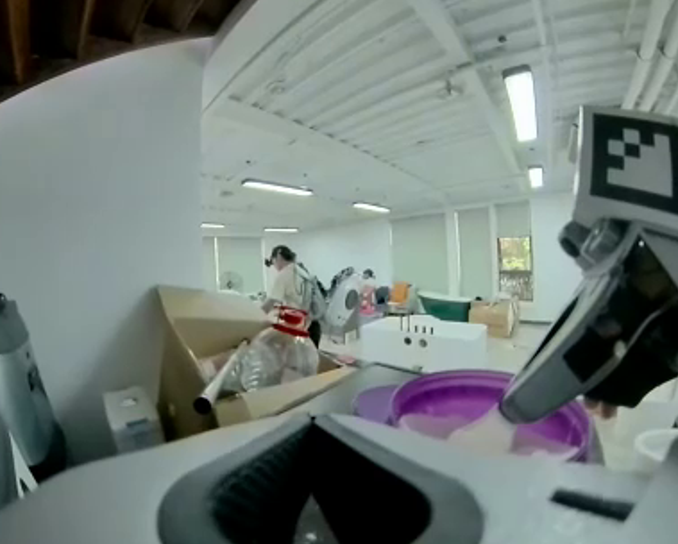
the spot at [174, 399] or the spot at [215, 165] nearer camera = spot at [174, 399]
the spot at [346, 63] camera distance (centimetres) = 168.5
the spot at [380, 330] camera depth (centimetres) = 330.6
the spot at [222, 54] z-depth (centimetres) = 117.7
the spot at [346, 63]–the spot at [380, 330] distance (centimetres) = 278.6
